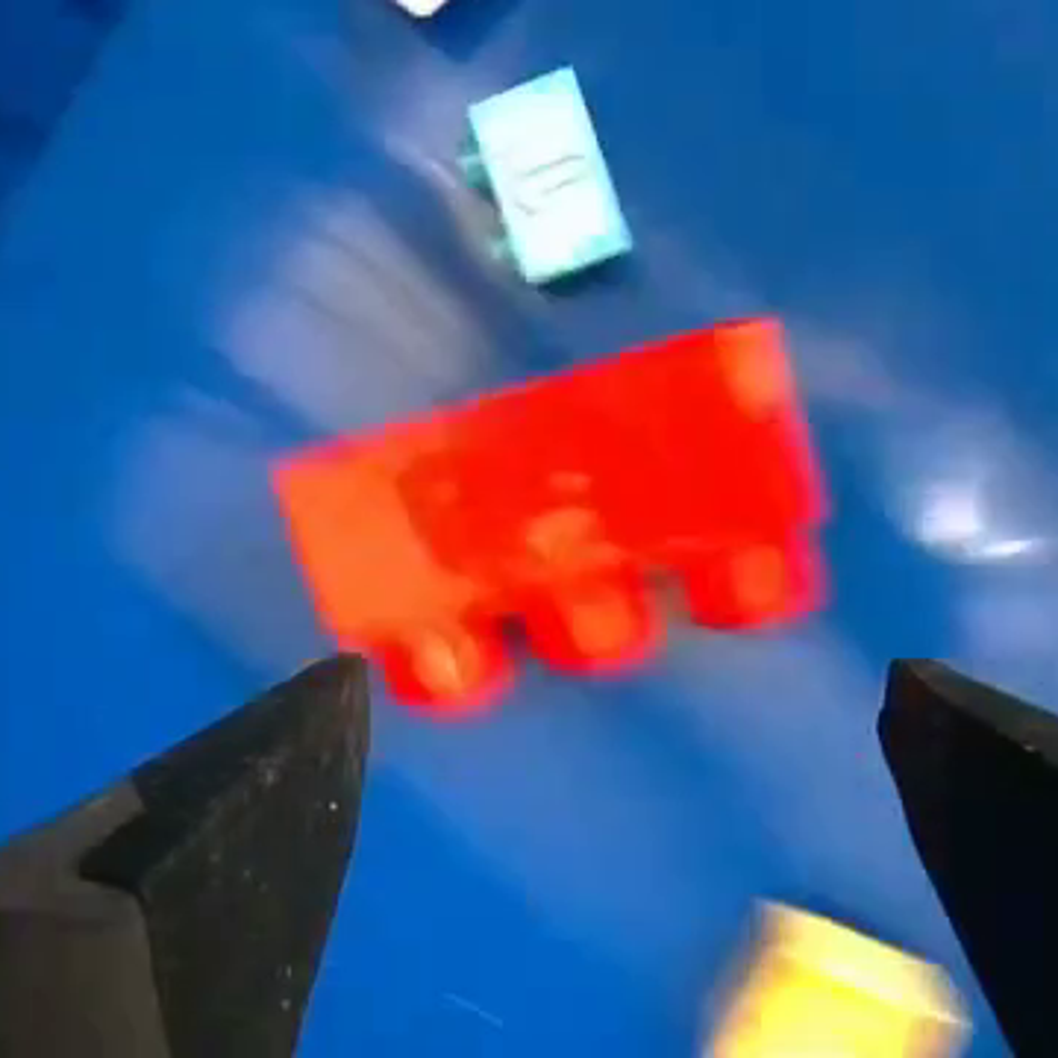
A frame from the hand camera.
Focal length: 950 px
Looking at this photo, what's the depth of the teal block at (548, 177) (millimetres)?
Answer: around 188 millimetres
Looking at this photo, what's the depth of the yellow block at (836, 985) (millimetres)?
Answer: around 209 millimetres
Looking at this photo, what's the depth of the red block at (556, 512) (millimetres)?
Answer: around 181 millimetres
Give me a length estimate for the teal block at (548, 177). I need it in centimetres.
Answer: around 3.8 centimetres
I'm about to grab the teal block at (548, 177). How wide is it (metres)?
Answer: around 0.023 metres
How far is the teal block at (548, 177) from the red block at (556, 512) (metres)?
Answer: around 0.067 metres
